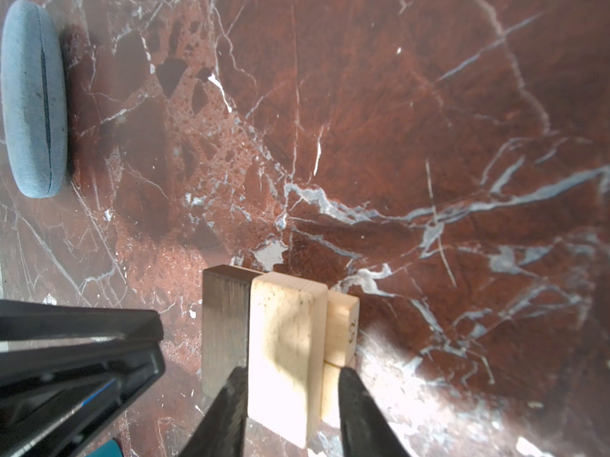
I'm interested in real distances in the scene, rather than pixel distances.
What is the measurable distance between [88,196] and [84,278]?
79 mm

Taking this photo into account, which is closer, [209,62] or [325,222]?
[325,222]

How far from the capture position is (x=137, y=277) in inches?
7.95

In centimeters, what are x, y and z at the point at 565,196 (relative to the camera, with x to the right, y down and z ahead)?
(7.8, -0.9, 8.4)

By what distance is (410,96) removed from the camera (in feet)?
0.33

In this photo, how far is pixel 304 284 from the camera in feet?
0.34

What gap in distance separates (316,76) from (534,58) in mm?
75

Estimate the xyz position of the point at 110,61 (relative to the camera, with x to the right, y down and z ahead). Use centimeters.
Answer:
(-15.4, -12.4, 19.9)

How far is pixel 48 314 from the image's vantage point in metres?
0.09

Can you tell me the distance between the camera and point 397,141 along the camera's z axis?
0.344 ft

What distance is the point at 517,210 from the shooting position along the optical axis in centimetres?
8.9

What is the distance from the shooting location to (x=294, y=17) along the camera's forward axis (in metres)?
0.12

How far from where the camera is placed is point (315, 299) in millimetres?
96

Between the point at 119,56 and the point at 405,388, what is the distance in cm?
27.3

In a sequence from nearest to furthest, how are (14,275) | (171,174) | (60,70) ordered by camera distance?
1. (171,174)
2. (60,70)
3. (14,275)

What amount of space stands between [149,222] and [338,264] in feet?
0.49

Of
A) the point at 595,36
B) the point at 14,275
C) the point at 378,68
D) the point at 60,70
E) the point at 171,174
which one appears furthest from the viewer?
the point at 14,275

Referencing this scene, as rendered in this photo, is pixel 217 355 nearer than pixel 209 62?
Yes

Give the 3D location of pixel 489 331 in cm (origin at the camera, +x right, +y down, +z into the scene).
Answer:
(6.4, 3.4, 9.5)

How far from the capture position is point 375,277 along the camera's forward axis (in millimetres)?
112

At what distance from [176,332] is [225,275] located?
0.10 m

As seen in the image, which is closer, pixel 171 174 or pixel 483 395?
pixel 483 395

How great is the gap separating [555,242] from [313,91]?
4.04 inches
